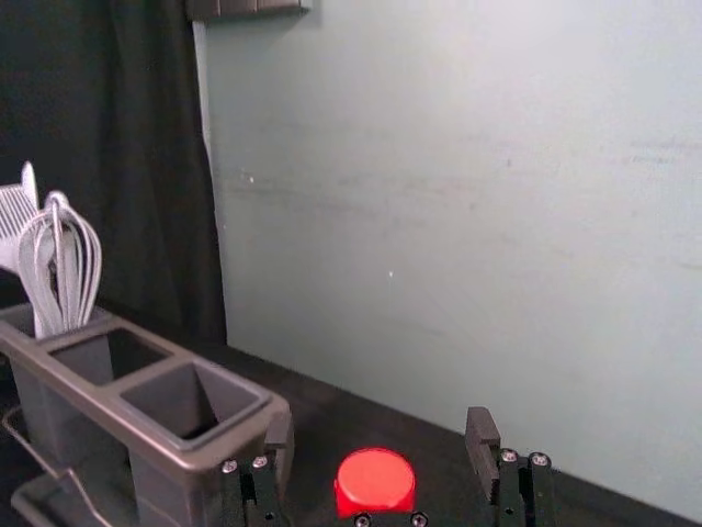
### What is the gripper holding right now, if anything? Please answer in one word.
Nothing

### How far from the camera would you say the spot at pixel (270,374) is? Answer in centimetres. Leave out the unit.
52.6

### How far is it from the cap @ (375,481) over to the spot at pixel (214,169)? Answer in centimetres. Leave out the unit.
87.6

### What is the distance between the camera and the spot at pixel (380,101)? Answer in centimetres. Leave out the unit.
70.3

### From where this photo was taken, how far away is the spot at pixel (244,345)? Answer in centimetres. Leave out the unit.
103.0

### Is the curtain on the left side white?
No, it's black.

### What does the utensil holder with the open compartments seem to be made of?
It seems to be made of plastic.

